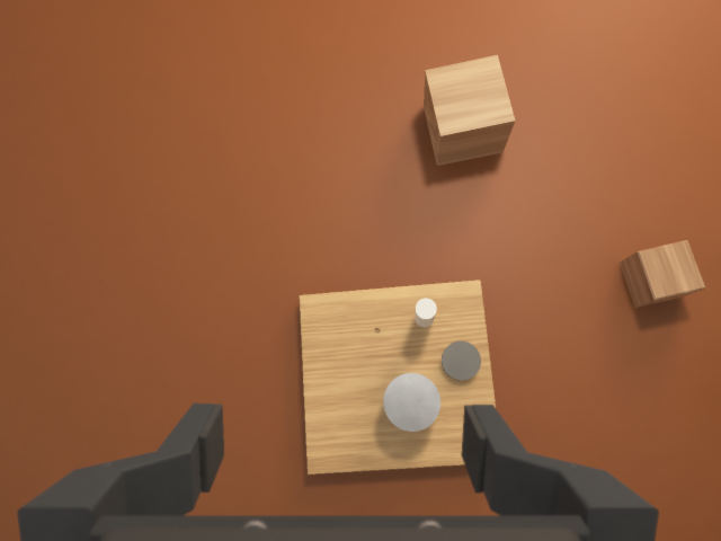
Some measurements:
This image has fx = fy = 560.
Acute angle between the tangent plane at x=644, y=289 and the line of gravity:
1°
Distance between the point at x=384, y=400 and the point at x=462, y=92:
219mm
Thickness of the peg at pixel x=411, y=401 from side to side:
36mm
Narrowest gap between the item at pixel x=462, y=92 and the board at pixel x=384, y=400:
96mm
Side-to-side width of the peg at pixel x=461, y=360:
27mm
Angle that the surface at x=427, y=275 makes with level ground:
0°
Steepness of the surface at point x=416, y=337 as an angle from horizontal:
0°
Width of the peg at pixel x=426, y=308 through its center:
13mm
